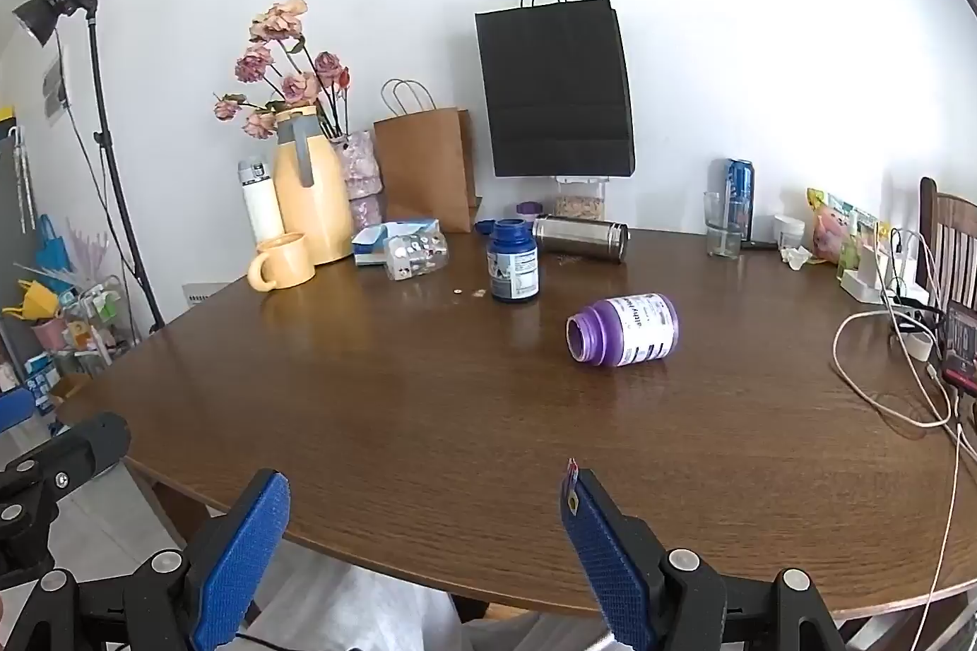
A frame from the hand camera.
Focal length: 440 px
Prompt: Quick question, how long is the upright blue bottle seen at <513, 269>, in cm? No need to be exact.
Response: 10

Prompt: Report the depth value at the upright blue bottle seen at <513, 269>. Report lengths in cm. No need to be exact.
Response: 51

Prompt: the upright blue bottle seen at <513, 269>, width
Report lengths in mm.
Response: 63

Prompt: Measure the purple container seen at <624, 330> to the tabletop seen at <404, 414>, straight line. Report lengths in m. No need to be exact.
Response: 0.21

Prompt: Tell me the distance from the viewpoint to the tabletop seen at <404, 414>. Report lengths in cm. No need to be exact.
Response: 37

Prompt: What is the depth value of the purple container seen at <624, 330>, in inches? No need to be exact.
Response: 14

